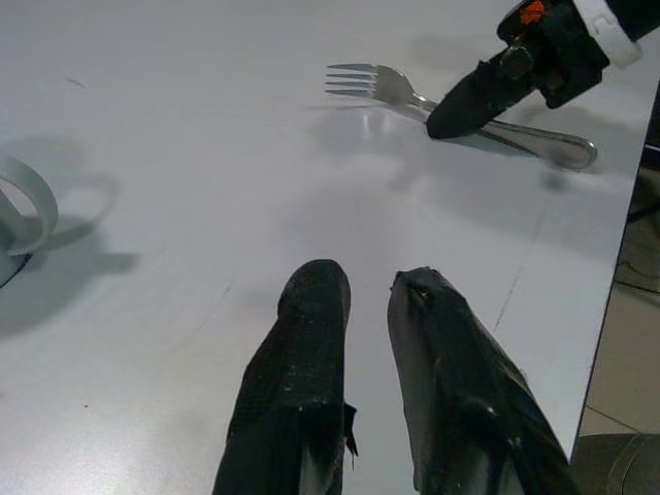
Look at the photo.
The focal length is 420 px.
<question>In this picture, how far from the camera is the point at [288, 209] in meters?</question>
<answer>0.252 m</answer>
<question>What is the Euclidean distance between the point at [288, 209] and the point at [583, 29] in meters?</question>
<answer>0.178 m</answer>
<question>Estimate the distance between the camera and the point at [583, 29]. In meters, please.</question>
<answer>0.204 m</answer>
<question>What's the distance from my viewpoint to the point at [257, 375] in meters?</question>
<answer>0.065 m</answer>
